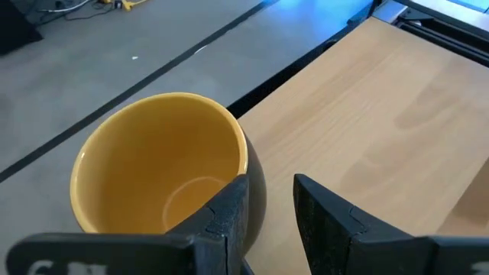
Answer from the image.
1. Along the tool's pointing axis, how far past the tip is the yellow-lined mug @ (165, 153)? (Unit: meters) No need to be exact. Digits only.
0.06
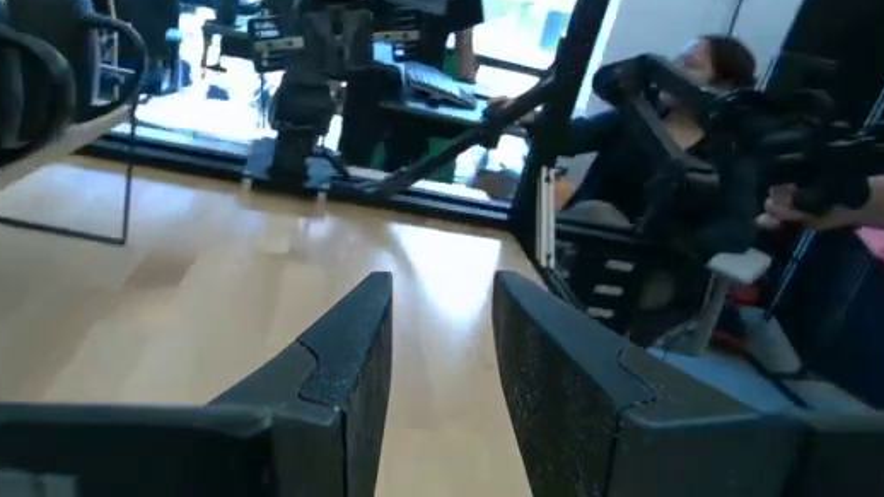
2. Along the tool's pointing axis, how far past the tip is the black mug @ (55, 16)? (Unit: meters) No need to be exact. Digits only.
0.28
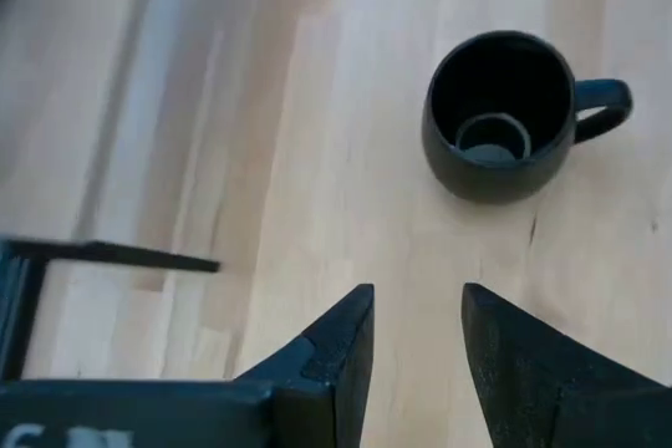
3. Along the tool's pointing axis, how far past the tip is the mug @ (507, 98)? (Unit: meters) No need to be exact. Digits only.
0.22
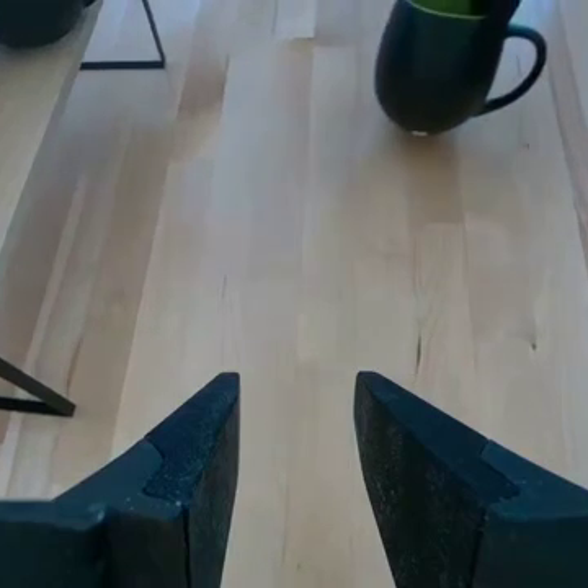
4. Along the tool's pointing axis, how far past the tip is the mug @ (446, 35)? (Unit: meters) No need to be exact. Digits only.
0.35
